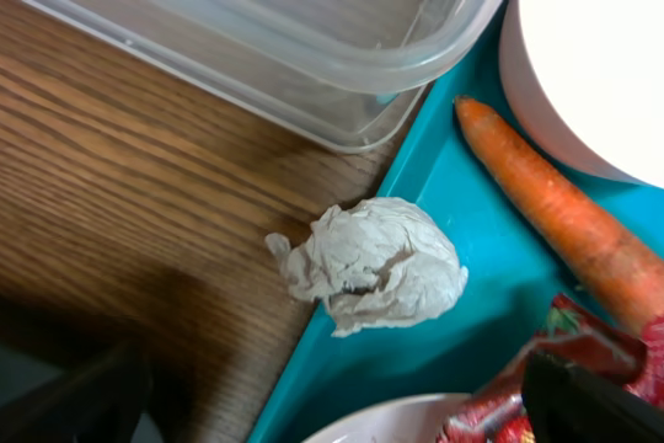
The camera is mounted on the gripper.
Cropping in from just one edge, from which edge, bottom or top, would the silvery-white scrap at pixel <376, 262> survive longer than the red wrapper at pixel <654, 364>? Bottom.
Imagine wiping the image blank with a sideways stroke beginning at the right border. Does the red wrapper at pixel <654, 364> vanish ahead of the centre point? Yes.
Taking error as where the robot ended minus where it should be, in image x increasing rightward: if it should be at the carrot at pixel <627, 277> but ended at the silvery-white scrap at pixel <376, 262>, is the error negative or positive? Negative.
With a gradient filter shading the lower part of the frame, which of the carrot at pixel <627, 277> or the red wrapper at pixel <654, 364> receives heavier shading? The red wrapper.
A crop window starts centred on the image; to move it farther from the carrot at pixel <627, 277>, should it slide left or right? Left.
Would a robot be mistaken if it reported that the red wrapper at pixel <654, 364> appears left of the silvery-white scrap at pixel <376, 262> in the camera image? Yes.
